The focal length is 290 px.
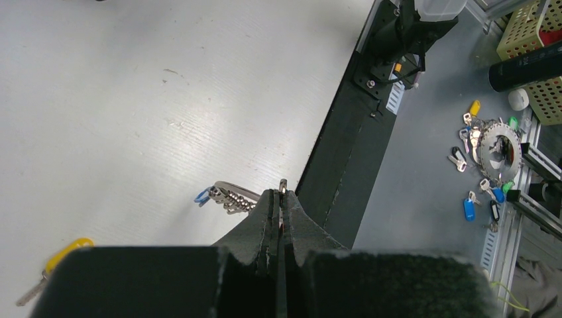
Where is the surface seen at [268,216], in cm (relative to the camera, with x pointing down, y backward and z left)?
(2.0, -10.3, 0.6)

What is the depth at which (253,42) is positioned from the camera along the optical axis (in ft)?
1.402

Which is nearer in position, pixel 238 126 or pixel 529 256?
pixel 238 126

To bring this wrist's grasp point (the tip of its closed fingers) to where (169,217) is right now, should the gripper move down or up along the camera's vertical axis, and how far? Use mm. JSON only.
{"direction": "down", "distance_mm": 53}

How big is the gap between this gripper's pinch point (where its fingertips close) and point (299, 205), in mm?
32

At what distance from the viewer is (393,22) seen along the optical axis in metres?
0.469

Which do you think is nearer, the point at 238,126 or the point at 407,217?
the point at 238,126

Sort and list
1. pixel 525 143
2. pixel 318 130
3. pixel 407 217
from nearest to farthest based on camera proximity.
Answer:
pixel 318 130 → pixel 407 217 → pixel 525 143

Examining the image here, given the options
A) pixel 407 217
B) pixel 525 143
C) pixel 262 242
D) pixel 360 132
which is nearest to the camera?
pixel 262 242

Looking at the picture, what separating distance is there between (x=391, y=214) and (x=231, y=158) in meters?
0.304

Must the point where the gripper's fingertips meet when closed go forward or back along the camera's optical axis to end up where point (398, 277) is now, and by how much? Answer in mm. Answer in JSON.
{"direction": "back", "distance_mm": 118}

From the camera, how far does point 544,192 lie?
0.696 metres

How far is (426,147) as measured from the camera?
562 millimetres

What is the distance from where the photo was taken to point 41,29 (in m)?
0.323

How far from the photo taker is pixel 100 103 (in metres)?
0.341

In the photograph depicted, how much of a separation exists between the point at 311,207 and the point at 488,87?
0.539 m

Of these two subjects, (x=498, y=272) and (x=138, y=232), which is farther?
(x=498, y=272)

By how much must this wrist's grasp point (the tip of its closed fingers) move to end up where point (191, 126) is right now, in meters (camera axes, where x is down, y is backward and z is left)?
(-0.065, -0.233, 0.123)

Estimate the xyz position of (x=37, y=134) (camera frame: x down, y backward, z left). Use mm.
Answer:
(-30, -314, 274)

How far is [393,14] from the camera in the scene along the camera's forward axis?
0.543 m

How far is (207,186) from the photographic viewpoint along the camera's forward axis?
38.5cm

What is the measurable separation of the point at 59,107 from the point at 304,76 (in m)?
0.326

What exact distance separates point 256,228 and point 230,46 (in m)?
0.377

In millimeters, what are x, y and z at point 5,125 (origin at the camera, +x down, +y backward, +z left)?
(-38, -304, 299)

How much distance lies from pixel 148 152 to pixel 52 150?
99 millimetres

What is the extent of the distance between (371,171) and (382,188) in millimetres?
39

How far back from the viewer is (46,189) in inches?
12.35
